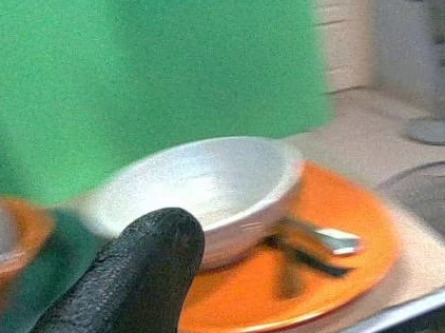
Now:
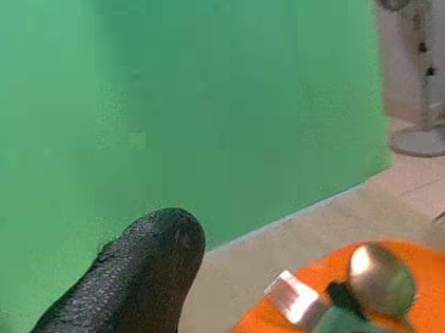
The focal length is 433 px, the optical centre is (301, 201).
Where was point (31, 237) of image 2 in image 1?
[47, 120]
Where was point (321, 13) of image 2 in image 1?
out of view
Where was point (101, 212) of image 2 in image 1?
[96, 109]
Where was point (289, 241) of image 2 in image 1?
hidden
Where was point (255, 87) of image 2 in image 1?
[211, 33]
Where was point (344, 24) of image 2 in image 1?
out of view
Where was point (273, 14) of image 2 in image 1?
out of view
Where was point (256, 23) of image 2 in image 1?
out of view
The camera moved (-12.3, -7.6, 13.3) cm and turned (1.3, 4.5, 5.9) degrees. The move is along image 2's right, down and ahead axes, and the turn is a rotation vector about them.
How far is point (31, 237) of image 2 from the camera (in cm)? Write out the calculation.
Match in image 1: (47, 120)
Lens distortion: small
Without the rotation = (47, 120) rotated by (-1.3, -4.5, -5.9) degrees = (-7, 156)
Parallax in y = 156 - 237 = -81 px
Pixels from centre = 156 - 201 = -45 px
Depth = (focal length * move down - pixels from centre * move ahead) / parallax = (433 * (-7.6) - (-45) * 13.3) / (-81) = (-3290.8 - (-598.5)) / (-81) = -2692.3 / (-81) = 33.2 cm
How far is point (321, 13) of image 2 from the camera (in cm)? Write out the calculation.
Match in image 1: out of view, so can't triangulate
Estimated depth ~ 35.8 cm
